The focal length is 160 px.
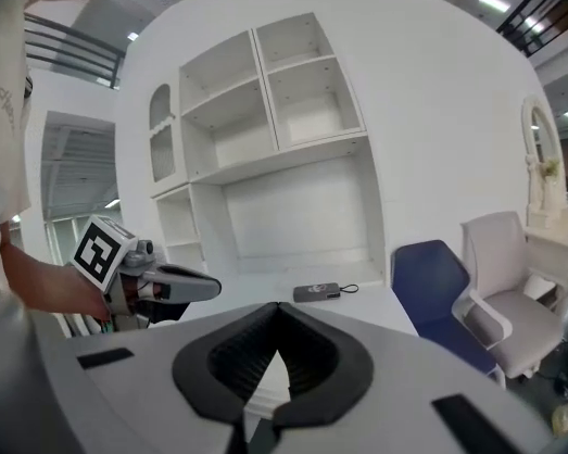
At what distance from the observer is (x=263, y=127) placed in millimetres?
746

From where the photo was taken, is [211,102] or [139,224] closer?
[211,102]

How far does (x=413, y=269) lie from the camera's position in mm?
631

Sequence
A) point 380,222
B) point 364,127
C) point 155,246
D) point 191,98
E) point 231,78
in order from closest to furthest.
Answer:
point 364,127
point 380,222
point 191,98
point 231,78
point 155,246

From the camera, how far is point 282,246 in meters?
0.835

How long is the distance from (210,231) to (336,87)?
2.807ft

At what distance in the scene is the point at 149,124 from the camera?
25.04 inches

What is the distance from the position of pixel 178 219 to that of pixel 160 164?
1.071ft

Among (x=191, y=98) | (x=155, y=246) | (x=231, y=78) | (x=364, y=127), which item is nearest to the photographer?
(x=364, y=127)

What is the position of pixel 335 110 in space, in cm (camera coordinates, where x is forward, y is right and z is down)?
(64.9, 23.9, -54.1)

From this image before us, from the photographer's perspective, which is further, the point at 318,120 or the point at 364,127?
the point at 318,120

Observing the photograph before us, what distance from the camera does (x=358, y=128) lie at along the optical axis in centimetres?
44.4

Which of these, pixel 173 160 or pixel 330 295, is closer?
pixel 330 295

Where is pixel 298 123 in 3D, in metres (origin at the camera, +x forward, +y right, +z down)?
(0.704, 0.069, -0.495)

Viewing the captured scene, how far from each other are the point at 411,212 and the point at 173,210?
48.27 inches

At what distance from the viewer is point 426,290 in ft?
1.994

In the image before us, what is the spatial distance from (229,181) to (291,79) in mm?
558

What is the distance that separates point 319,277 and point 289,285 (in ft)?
0.432

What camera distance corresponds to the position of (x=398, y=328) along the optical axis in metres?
0.325

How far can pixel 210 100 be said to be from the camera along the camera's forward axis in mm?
548

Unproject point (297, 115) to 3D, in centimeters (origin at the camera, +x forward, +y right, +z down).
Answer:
(69.8, 6.4, -53.5)

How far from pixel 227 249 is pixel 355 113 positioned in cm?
81.5

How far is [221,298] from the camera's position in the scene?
0.652 m
